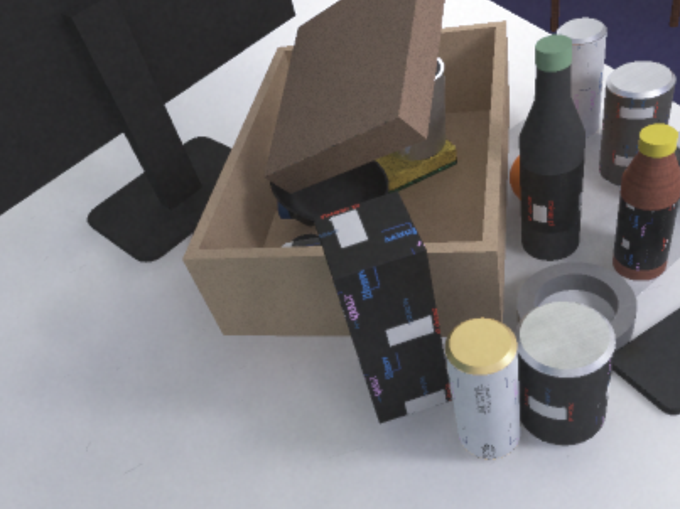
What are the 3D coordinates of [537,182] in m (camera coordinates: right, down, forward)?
(0.189, -0.068, 0.659)

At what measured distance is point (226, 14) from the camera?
90.0 cm

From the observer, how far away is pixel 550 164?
2.091ft

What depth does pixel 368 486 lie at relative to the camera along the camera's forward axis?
58.3cm

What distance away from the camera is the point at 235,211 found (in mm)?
759

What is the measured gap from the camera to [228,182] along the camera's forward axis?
0.74 metres

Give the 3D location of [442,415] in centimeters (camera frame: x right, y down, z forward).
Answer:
(9.5, 14.8, 61.8)

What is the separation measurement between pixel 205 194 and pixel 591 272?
1.671 ft

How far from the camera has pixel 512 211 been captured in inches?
31.10

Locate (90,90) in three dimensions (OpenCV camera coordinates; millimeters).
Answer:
(-290, -190, 805)

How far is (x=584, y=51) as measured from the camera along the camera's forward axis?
77.1 centimetres

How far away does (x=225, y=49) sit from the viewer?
918mm

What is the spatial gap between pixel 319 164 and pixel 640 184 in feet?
1.00

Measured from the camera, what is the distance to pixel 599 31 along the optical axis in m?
0.77
